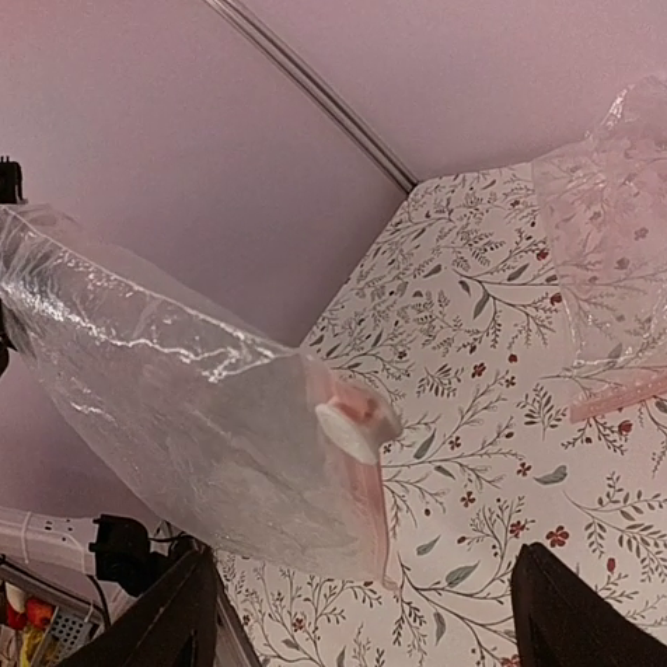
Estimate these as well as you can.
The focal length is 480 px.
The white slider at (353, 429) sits 13.5cm from the camera.
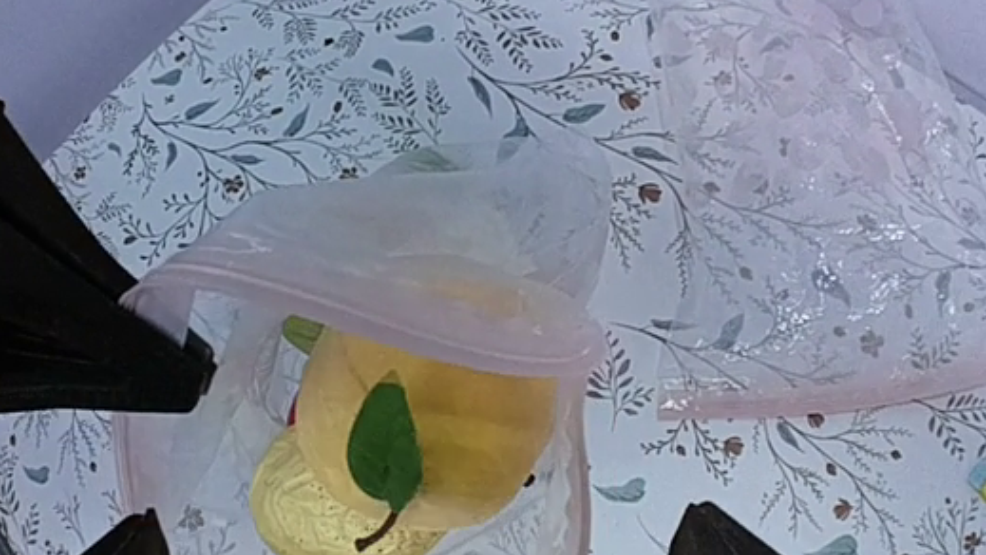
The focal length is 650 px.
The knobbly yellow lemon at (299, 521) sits 20.4cm from the camera.
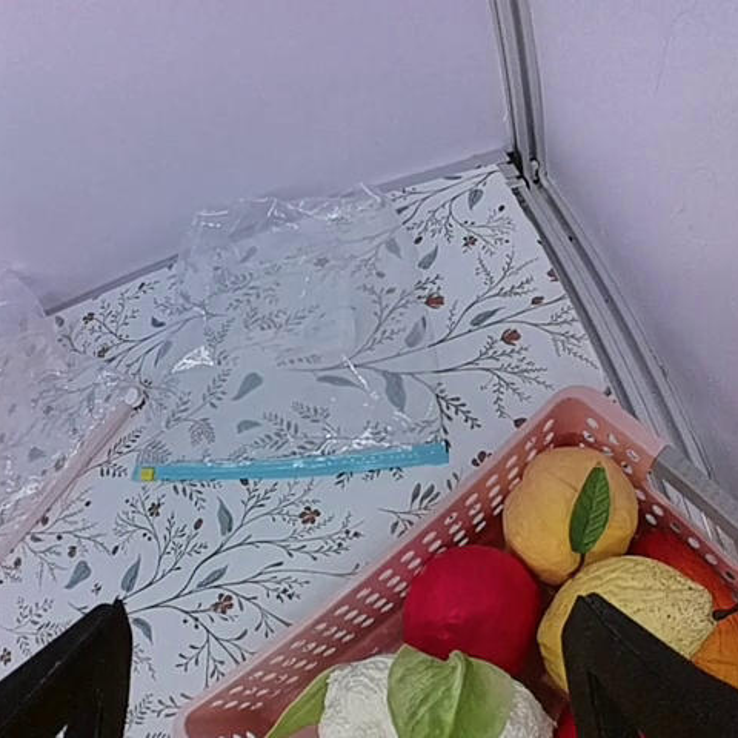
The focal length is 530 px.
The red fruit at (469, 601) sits 22.7cm from the camera.
